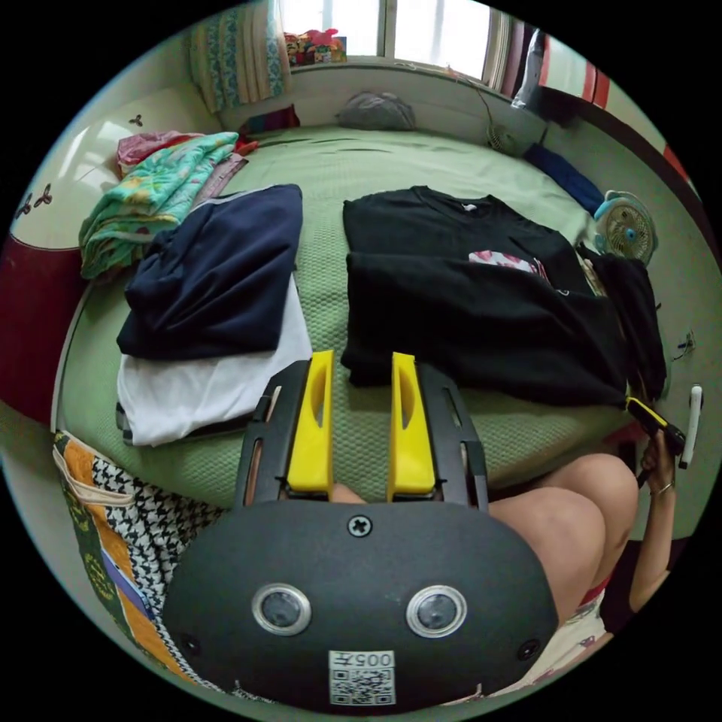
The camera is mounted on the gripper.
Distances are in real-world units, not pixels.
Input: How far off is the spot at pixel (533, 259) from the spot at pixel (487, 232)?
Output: 9.5 centimeters.
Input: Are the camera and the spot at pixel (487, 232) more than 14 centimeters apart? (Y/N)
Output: Y.
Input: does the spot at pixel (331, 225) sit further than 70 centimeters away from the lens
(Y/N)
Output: N.
